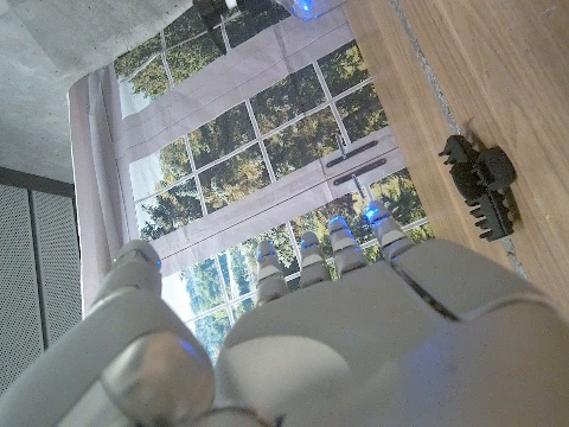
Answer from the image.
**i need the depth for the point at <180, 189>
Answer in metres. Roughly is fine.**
0.74

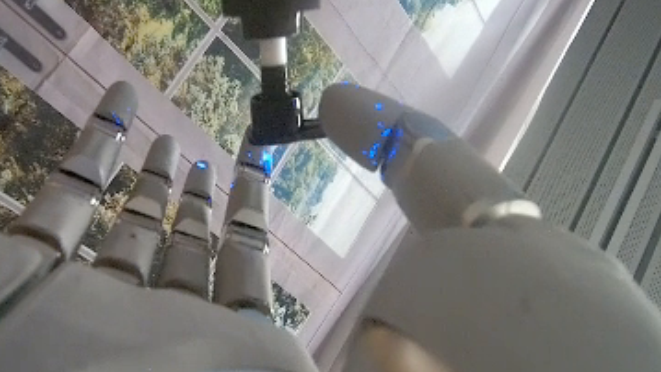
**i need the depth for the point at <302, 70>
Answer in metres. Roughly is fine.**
0.64

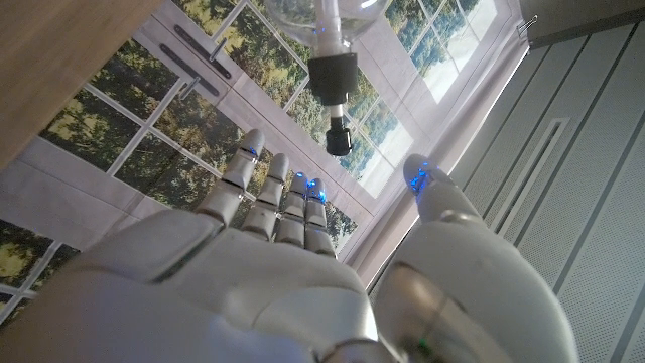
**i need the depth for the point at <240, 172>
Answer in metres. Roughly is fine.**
0.12

